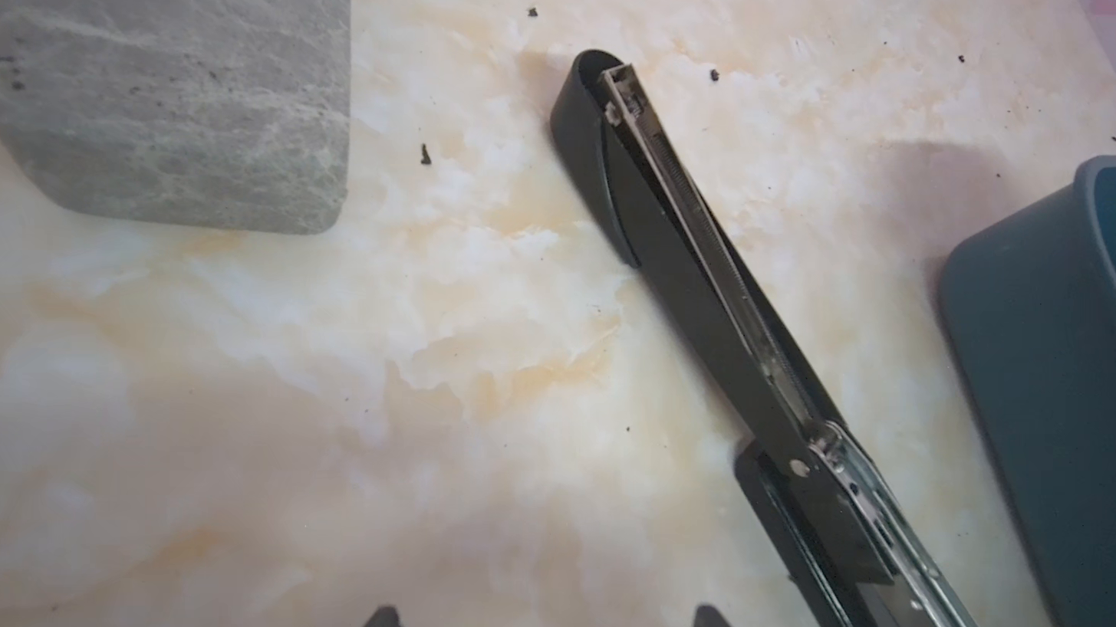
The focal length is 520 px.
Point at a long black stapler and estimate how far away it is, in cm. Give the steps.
Position in the image: (702, 264)
Edges: (742, 489), (845, 423)
Span in pixels = sqrt((845 - 742)**2 + (489 - 423)**2) = 122 px
Actual span ~ 3.9 cm
Distance = focal length * actual span / span in pixels = 520 * 3.9 / 122 = 16.6 cm
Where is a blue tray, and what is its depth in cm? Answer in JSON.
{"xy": [1101, 440], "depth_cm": 19.8}
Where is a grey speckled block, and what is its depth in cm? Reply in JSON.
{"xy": [168, 41], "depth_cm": 10.9}
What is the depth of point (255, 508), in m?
0.122
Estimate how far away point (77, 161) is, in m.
0.104
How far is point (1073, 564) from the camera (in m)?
0.213
